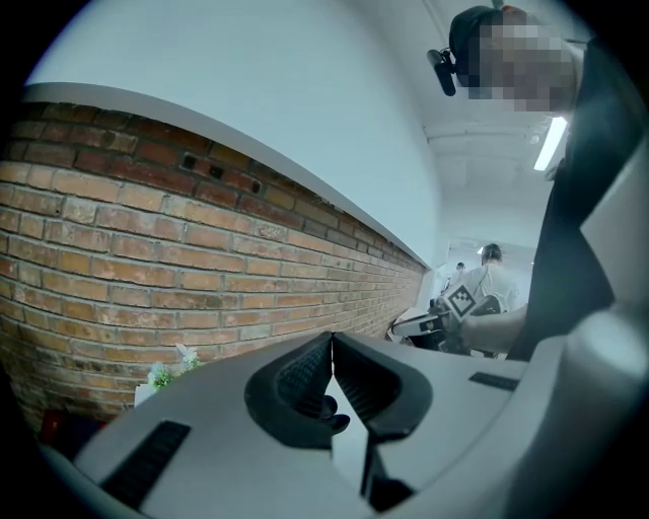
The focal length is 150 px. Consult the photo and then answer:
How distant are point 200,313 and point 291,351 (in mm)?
438

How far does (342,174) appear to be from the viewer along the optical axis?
1.502ft

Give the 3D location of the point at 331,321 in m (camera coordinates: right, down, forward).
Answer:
(0.022, 0.335, 0.769)

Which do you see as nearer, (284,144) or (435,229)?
(284,144)

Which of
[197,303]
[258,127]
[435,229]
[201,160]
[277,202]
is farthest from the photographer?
[435,229]

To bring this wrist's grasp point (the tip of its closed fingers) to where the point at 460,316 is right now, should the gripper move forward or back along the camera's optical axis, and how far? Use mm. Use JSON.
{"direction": "forward", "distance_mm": 137}

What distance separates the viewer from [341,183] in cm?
46.2

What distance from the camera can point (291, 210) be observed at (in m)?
0.511

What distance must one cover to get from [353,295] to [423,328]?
601 millimetres

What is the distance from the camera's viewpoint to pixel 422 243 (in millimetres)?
1482

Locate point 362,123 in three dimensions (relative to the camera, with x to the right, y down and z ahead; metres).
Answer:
(0.144, -0.549, 0.489)

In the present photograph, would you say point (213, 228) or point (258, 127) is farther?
point (213, 228)

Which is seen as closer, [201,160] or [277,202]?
[201,160]

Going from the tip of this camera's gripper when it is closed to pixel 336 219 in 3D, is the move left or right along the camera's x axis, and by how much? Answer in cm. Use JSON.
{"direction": "right", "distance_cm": 3.4}

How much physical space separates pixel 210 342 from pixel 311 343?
48.4 centimetres

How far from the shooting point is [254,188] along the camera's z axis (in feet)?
1.328

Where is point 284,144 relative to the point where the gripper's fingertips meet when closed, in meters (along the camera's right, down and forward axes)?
(-0.108, -0.322, 0.193)

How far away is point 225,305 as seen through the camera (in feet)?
1.295

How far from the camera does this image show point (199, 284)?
0.337 meters

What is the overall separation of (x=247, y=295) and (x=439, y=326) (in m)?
0.524

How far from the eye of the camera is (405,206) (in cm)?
92.6

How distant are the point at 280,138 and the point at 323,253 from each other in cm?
45.8

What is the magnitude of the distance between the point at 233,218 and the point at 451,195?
12.032 ft

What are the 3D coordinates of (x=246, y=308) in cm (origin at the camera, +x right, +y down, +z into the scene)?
(-25.7, 16.2, 44.5)

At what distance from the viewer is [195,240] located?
318 mm

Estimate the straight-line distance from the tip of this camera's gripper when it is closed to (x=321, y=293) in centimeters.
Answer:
58.7

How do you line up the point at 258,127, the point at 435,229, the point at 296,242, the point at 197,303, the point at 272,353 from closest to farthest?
the point at 272,353
the point at 258,127
the point at 197,303
the point at 296,242
the point at 435,229
